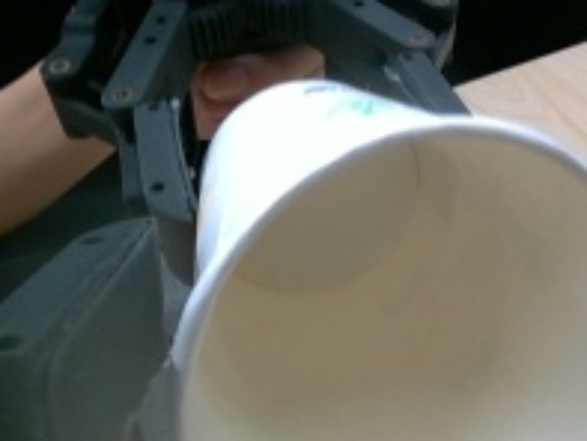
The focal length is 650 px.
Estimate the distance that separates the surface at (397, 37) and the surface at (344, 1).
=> 2.5cm
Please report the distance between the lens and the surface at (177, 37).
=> 17.8cm
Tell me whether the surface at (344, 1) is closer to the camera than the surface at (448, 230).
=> Nope
